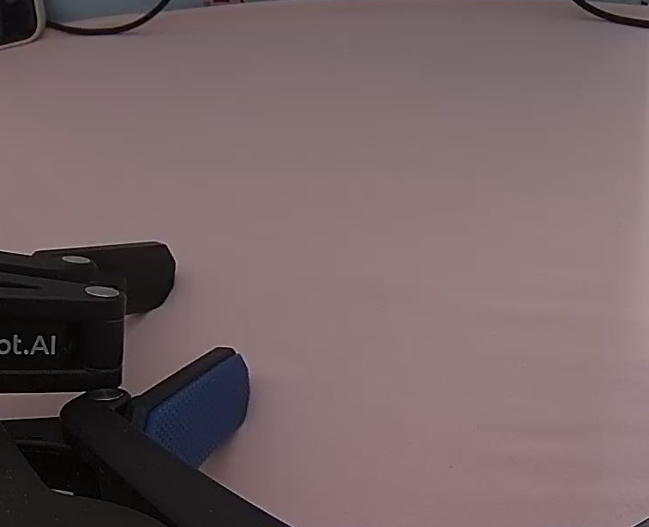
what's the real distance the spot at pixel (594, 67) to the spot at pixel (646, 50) 3.3 centimetres
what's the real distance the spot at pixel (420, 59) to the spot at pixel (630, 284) 14.9 centimetres
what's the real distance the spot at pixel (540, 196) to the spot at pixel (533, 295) 4.3 centimetres
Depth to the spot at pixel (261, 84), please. 27.6 centimetres
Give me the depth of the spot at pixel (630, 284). 16.5 centimetres
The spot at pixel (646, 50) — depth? 25.8 centimetres
